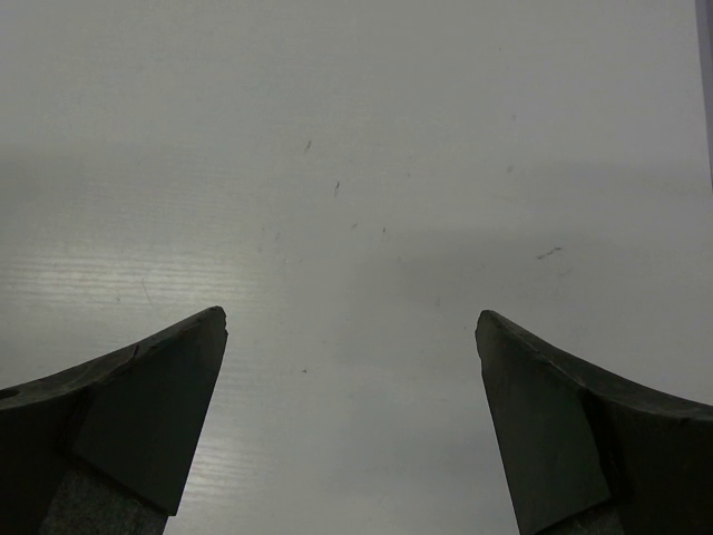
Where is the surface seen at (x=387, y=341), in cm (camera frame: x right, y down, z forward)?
(1.4, 4.9, 28.1)

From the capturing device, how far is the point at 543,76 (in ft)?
1.040

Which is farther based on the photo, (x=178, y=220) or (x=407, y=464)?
(x=178, y=220)

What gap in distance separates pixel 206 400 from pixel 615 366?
260 mm

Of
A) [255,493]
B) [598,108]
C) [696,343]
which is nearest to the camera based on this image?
[255,493]

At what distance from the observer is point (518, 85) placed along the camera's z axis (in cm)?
31.5

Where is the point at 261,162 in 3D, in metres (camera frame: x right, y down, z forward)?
(-0.071, -0.070, 0.299)

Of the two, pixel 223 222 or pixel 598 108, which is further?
pixel 598 108

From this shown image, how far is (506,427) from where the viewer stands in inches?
4.62

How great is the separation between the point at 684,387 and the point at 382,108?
0.274m

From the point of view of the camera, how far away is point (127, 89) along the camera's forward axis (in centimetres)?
30.5

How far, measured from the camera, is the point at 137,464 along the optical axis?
0.094 m

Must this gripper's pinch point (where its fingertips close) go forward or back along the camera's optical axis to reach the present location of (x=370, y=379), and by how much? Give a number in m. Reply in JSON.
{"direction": "forward", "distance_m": 0.127}

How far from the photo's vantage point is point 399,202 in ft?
0.974

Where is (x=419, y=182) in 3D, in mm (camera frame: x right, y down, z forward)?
(37, -57, 300)

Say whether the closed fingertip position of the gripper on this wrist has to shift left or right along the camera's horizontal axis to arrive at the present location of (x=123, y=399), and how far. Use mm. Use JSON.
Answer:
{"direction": "left", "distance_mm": 44}

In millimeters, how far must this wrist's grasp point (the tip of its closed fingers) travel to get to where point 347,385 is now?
139

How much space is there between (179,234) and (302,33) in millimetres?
169

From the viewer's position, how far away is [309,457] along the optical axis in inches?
10.53

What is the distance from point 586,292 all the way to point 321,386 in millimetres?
185

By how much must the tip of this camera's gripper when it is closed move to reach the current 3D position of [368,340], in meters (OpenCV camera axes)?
(0.007, 0.030, 0.132)

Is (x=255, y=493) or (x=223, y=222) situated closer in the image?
(x=255, y=493)

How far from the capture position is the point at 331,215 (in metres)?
0.294

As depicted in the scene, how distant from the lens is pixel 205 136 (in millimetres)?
300

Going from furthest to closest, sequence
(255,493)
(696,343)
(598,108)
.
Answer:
(598,108)
(696,343)
(255,493)

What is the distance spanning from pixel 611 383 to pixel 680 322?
261 mm

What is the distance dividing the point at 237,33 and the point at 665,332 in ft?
1.187
